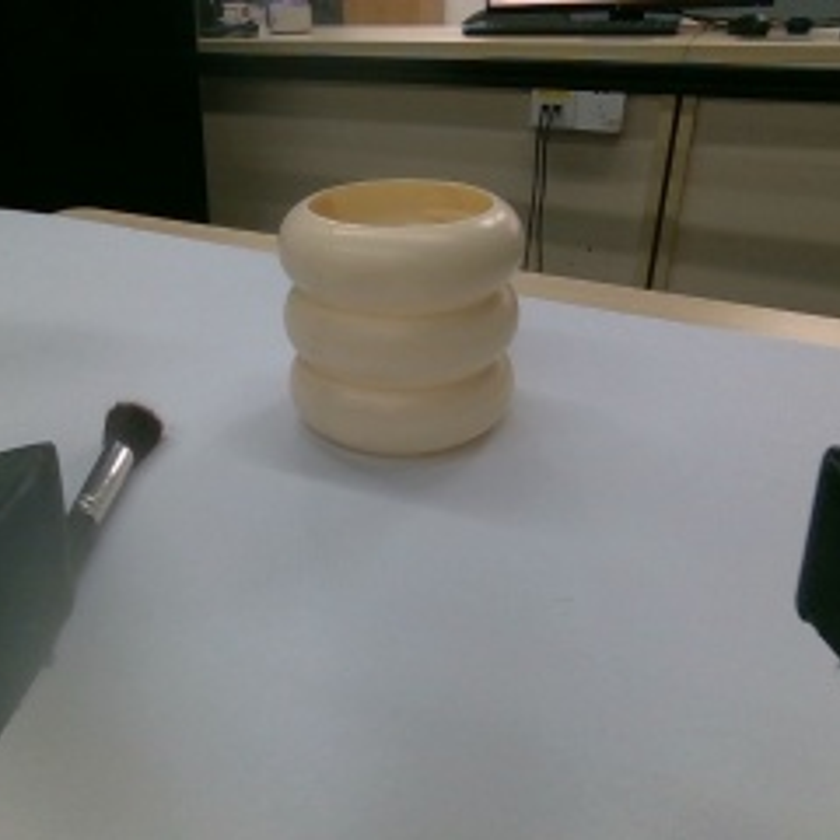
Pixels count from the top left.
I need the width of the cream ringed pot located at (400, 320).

About 9.6 centimetres across.

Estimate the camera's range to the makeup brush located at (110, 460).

Depth: 31.3 centimetres.

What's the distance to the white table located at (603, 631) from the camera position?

Its depth is about 23.8 centimetres.

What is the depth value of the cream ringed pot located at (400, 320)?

It's 29.5 centimetres away.

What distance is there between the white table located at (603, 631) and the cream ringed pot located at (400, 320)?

Approximately 13.4 centimetres.

